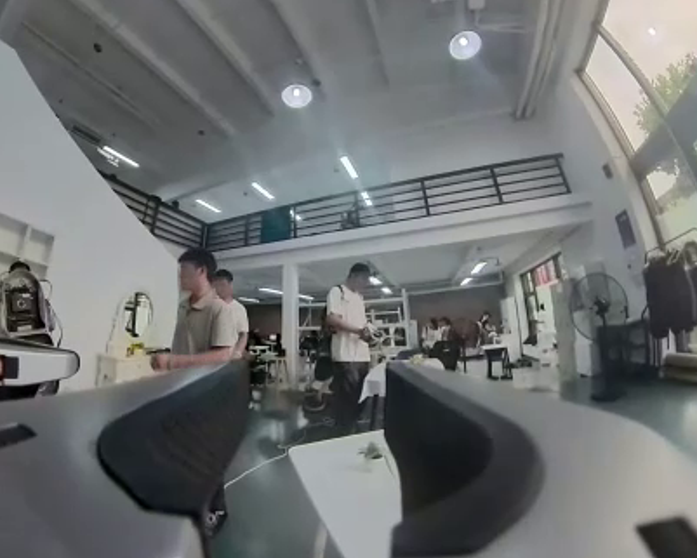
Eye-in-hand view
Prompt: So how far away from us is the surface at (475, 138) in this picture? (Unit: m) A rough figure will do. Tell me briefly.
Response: Roughly 4.5 m from the viewpoint.

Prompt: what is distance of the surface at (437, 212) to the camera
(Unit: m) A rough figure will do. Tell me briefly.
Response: About 4.6 m from the camera.

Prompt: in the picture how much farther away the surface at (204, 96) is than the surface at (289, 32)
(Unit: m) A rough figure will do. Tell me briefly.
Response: About 1.1 m further away.

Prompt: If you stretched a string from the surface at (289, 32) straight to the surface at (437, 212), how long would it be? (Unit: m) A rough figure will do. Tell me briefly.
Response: Somewhere around 4.5 m.

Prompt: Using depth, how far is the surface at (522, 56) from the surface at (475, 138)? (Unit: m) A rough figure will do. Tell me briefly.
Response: ~2.0 m

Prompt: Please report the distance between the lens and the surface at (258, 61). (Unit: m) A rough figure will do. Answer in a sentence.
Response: That's 4.1 m.

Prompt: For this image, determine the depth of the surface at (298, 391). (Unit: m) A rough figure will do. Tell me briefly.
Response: Maybe 4.6 m.

